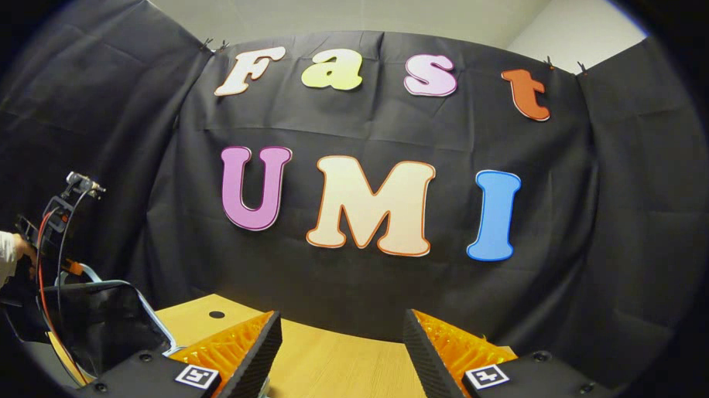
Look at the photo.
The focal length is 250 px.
**If you measured from the camera, would the spot at pixel <241, 301> or the spot at pixel <409, 386> be closer?**
spot at pixel <409, 386>

**If you measured from the camera, would the spot at pixel <394, 240> or the spot at pixel <301, 46> be closer?**
spot at pixel <394, 240>

**If you measured from the camera, would the spot at pixel <523, 289> or the spot at pixel <223, 246> be closer?**
spot at pixel <523, 289>

**Tell me how far into the scene the spot at pixel <508, 321> sits, measured from the camera. Answer in centimeters. Round it.**
66

